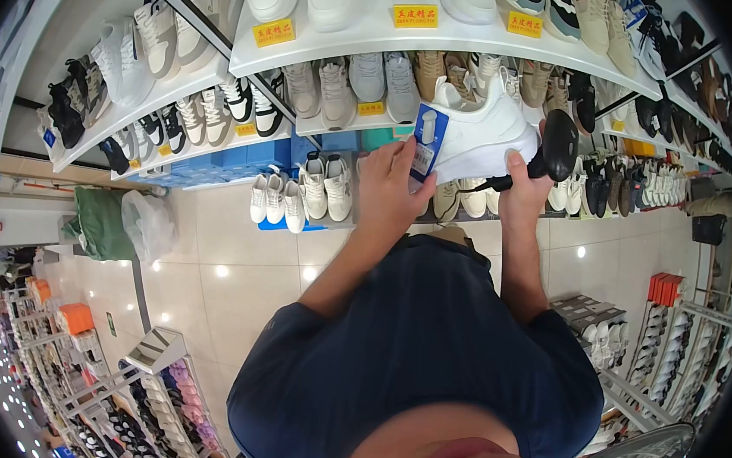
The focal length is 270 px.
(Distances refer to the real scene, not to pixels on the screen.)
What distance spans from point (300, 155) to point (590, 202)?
1548 millimetres

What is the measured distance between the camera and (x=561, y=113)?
0.817 feet

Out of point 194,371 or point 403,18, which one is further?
point 194,371

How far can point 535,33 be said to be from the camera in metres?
0.321

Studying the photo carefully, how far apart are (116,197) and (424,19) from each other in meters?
2.207

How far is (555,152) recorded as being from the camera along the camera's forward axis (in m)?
0.248

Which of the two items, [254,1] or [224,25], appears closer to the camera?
[254,1]

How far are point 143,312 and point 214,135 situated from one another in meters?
2.158

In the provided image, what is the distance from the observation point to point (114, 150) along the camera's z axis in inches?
28.28

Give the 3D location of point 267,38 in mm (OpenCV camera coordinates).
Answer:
(-170, -334, 352)

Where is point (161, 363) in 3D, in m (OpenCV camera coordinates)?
(-1.662, 1.123, 1.476)

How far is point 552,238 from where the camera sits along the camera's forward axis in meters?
1.507

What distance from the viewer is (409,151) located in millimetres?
335

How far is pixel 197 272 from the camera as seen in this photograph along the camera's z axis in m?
1.624

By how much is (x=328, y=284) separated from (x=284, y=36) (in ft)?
1.396

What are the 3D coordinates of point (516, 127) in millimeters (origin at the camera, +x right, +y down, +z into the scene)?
(186, -122, 270)

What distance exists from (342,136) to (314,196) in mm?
311

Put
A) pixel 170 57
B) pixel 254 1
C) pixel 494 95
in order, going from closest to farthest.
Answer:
pixel 494 95, pixel 254 1, pixel 170 57

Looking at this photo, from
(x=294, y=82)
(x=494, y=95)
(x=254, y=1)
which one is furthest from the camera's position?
(x=294, y=82)

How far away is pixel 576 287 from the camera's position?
1.465 meters

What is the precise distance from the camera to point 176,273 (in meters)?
1.657

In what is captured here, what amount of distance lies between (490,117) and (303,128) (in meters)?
0.640

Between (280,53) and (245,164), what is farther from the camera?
(245,164)
